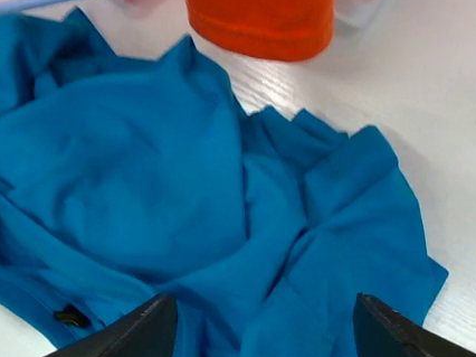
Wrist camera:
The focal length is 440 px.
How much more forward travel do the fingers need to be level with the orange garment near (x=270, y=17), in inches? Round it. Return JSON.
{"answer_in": 4}
